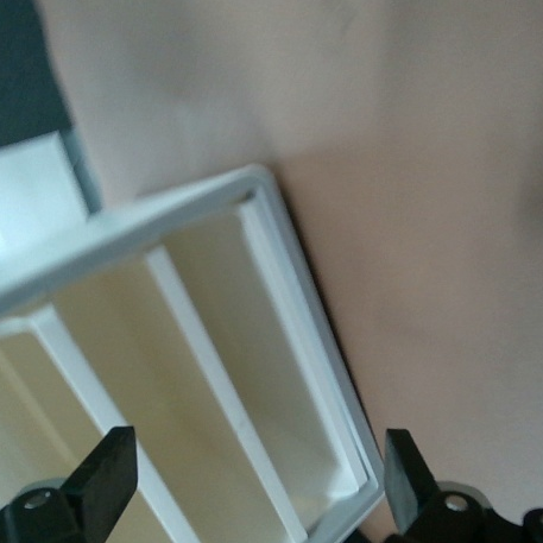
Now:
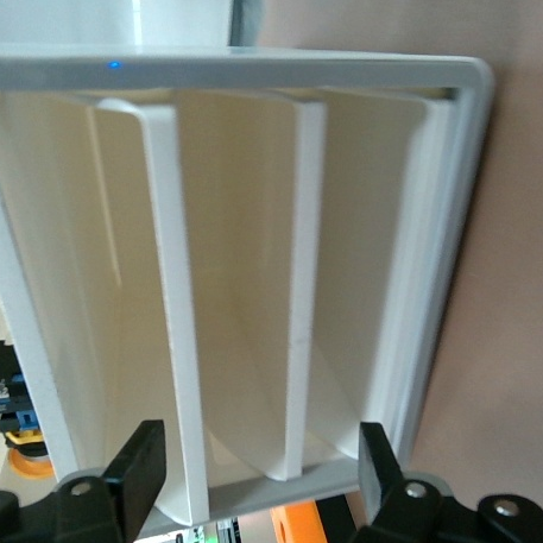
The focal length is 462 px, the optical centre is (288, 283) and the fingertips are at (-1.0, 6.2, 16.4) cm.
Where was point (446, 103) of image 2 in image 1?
[249, 202]
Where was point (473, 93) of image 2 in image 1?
[262, 188]
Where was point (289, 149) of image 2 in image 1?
[155, 287]
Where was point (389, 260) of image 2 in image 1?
[279, 327]
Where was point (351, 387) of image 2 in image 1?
[314, 440]
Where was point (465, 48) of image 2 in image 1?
[242, 156]
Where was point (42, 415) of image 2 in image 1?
out of view
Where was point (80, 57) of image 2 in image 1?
out of view
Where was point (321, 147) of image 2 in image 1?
[177, 276]
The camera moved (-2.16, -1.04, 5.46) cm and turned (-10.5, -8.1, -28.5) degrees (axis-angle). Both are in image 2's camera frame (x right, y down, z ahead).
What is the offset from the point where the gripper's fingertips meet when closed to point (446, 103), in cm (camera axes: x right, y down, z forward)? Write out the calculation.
Match in image 1: (249, 202)
Lens distortion: small
With the camera's turn undone = (249, 202) rotated by (10.5, 8.1, 28.5) degrees = (379, 121)
Disparity in x = 379 - 446 = -67 px
Pixels from centre = 379 - 288 = 91 px
Depth = (focal length * move right - pixels from centre * move ahead) / disparity = (462 * (-2.16) - 91 * 5.46) / (-67) = (-997.92 - 496.86) / (-67) = -1494.78 / (-67) = 22.3 cm
Right of the camera = (x - centre x) * depth / focal length = (446 - 288) * 22.3 / 462 = 7.6 cm
Down from the camera = (y - centre y) * depth / focal length = (103 - 283) * 22.3 / 462 = -8.7 cm
From the fingertips = (right, down, depth) - fingertips = (7.6, -8.7, 22.3) - (-1.0, 6.2, 16.4) = (8.6, -14.9, 5.9) cm
Between the fingers? no
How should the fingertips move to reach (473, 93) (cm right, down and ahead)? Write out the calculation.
Match in image 1: (262, 188)
Lens distortion: small
With the camera's turn undone = (262, 188) rotated by (10.5, 8.1, 28.5) degrees = (399, 113)
Disparity in x = 399 - 473 = -74 px
Pixels from centre = 399 - 288 = 111 px
Depth = (focal length * move right - pixels from centre * move ahead) / disparity = (462 * (-2.16) - 111 * 5.46) / (-74) = (-997.92 - 606.06) / (-74) = -1603.98 / (-74) = 21.7 cm
Right of the camera = (x - centre x) * depth / focal length = (473 - 288) * 21.7 / 462 = 8.7 cm
Down from the camera = (y - centre y) * depth / focal length = (93 - 283) * 21.7 / 462 = -8.9 cm
From the fingertips = (right, down, depth) - fingertips = (8.7, -8.9, 21.7) - (-1.0, 6.2, 16.4) = (9.7, -15.1, 5.3) cm
Between the fingers? no
